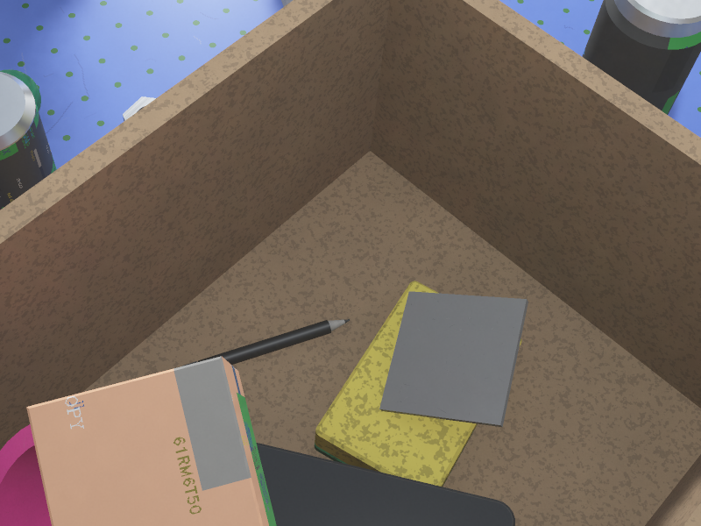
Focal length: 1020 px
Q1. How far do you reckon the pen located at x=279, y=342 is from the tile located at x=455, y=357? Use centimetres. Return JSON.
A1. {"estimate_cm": 11}

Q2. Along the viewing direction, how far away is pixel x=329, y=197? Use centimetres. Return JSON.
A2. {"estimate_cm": 64}

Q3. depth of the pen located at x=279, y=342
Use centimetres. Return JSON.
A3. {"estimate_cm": 58}

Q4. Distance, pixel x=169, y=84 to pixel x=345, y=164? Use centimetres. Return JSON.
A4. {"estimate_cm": 14}

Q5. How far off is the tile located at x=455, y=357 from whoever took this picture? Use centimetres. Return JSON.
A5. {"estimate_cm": 54}

